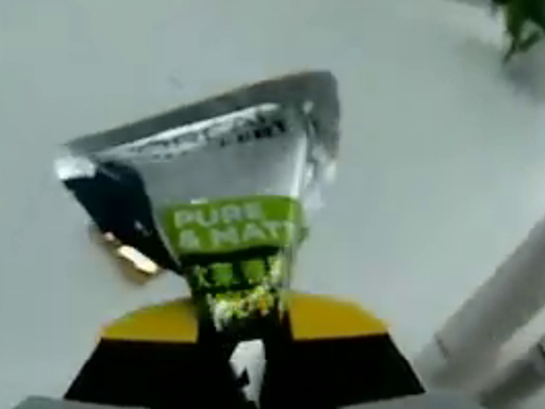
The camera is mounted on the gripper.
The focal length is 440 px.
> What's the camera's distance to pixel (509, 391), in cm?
23.6
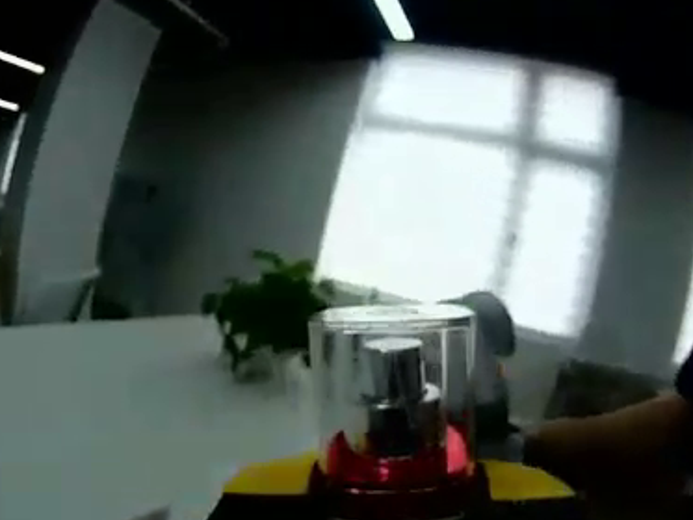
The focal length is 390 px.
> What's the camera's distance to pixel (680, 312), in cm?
176.4
